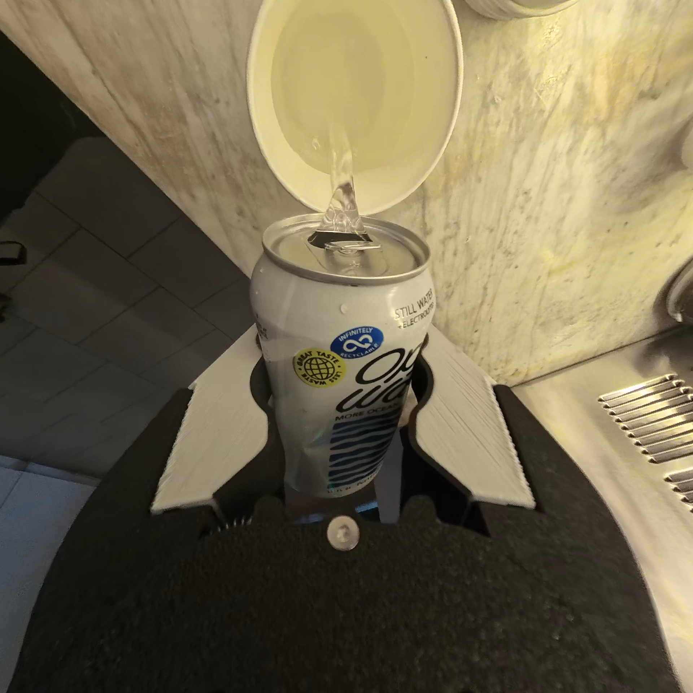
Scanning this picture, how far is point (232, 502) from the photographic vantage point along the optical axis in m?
0.063

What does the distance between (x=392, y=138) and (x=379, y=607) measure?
18.6 centimetres

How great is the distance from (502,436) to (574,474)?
0.016 metres

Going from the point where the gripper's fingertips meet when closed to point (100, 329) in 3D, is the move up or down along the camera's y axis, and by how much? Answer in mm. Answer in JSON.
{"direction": "up", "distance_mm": 66}

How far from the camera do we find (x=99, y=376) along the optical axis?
1.590m

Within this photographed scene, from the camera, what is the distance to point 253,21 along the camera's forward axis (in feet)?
0.568

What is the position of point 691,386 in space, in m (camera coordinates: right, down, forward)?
(0.468, 0.054, 0.395)

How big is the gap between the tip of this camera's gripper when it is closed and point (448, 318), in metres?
0.259

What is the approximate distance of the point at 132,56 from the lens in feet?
0.582

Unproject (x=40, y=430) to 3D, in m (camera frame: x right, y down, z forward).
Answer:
(-1.999, 0.552, 1.903)

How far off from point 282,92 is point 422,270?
0.127 metres

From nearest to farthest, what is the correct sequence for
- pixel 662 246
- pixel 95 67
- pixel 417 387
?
pixel 417 387
pixel 95 67
pixel 662 246

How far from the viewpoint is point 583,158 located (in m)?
0.252

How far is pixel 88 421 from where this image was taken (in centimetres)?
188.3

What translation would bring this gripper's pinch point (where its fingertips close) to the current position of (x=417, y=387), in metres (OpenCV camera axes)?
(0.027, 0.030, -0.044)

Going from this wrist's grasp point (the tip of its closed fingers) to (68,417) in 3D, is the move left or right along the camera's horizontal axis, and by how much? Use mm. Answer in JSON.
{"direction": "left", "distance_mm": 1747}

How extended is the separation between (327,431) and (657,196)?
401mm

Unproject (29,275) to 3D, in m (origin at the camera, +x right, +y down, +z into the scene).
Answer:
(-1.228, -0.276, 1.126)

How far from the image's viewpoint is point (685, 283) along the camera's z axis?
1.176 ft

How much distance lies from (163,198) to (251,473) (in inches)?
47.75

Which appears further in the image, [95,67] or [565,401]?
[565,401]

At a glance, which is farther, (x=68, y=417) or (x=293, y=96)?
(x=68, y=417)

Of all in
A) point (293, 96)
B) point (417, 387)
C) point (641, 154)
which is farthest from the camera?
point (641, 154)

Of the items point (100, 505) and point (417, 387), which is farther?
point (417, 387)

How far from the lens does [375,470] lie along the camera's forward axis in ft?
0.440

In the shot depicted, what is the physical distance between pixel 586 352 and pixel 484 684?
1.857 feet

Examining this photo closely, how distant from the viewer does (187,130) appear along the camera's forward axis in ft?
0.676
